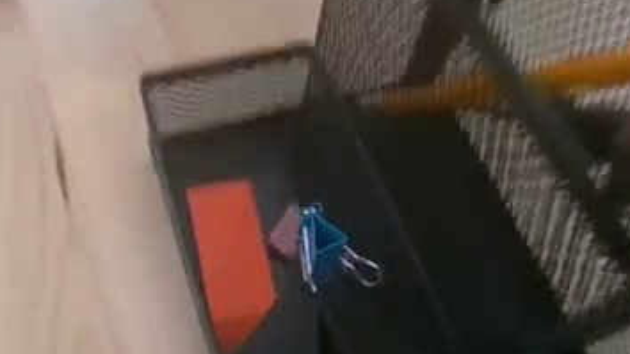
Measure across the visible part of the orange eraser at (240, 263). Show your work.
Real size ≈ 2.1 cm
Edge pixels: (199, 272), (269, 258)
Size in pixels = √((269 - 199)² + (272 - 258)²) = 71 px
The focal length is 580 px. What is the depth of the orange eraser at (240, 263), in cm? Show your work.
Distance = focal length × real size / size in pixels = 580 × 2.1 / 71 = 17.2 cm
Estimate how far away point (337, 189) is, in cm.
17.1
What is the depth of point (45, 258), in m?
0.178
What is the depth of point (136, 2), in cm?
22.6
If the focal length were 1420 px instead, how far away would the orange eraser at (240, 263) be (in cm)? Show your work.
Distance = focal length × real size / size in pixels = 1420 × 2.1 / 71 = 42.0 cm
